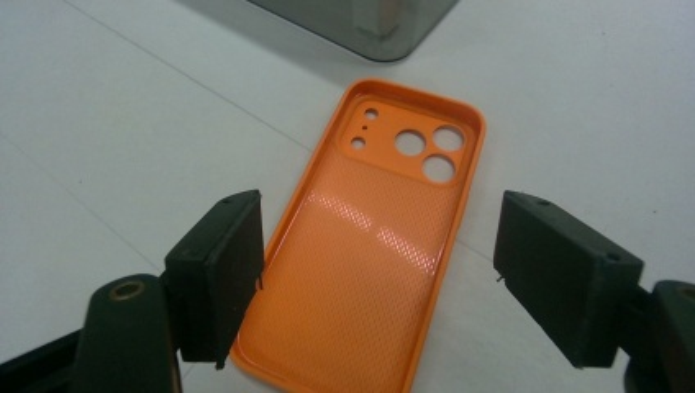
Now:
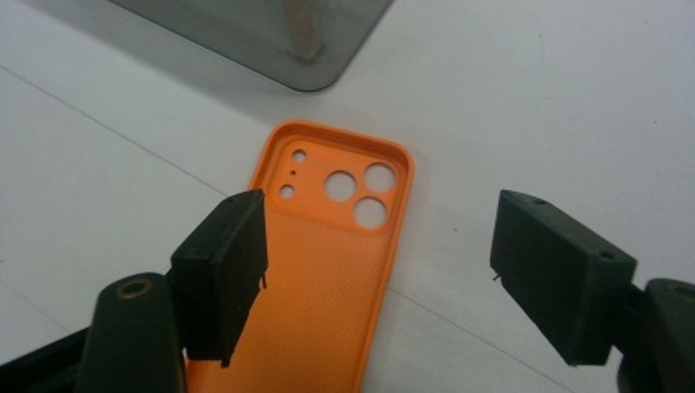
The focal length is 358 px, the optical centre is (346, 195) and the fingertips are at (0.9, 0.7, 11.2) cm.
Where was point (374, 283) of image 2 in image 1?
[442, 232]
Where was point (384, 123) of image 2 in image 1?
[453, 94]
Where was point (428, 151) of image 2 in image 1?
[494, 120]
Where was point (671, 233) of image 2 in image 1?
out of view
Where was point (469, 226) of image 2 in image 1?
[537, 189]
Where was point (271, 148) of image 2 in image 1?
[345, 104]
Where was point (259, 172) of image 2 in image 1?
[335, 121]
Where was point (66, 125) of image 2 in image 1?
[151, 73]
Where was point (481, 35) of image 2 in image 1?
[546, 29]
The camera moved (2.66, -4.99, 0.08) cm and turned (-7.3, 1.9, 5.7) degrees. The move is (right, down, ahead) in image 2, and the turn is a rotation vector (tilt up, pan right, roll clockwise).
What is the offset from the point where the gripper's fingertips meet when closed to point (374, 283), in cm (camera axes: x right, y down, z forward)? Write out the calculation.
In image 1: (442, 232)
Lens distortion: small
Without the rotation = (442, 232) rotated by (7.3, -1.9, -5.7) degrees = (430, 177)
Disparity in y = 177 - 283 = -106 px
Pixels from centre = 177 - 195 = -18 px
Depth = (focal length * move down - pixels from centre * move ahead) / disparity = (358 * (-4.99) - (-18) * 0.08) / (-106) = (-1786.42 - (-1.44)) / (-106) = -1784.98 / (-106) = 16.8 cm
Right of the camera = (x - centre x) * depth / focal length = (374 - 346) * 16.8 / 358 = 1.3 cm
Down from the camera = (y - centre y) * depth / focal length = (283 - 195) * 16.8 / 358 = 4.1 cm
Offset = (right, down, depth) - fingertips = (1.3, 4.1, 16.8) - (0.9, 0.7, 11.2) = (0.4, 3.4, 5.6) cm
Between the fingers? no
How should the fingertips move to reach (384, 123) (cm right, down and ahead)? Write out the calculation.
In image 1: (453, 94)
Lens distortion: small
Without the rotation = (453, 94) rotated by (7.3, -1.9, -5.7) degrees = (432, 34)
Disparity in y = 34 - 123 = -89 px
Pixels from centre = 34 - 195 = -161 px
Depth = (focal length * move down - pixels from centre * move ahead) / disparity = (358 * (-4.99) - (-161) * 0.08) / (-89) = (-1786.42 - (-12.88)) / (-89) = -1773.54 / (-89) = 19.9 cm
Right of the camera = (x - centre x) * depth / focal length = (384 - 346) * 19.9 / 358 = 2.1 cm
Down from the camera = (y - centre y) * depth / focal length = (123 - 195) * 19.9 / 358 = -4.0 cm
Offset = (right, down, depth) - fingertips = (2.1, -4.0, 19.9) - (0.9, 0.7, 11.2) = (1.2, -4.7, 8.7) cm
Between the fingers? no
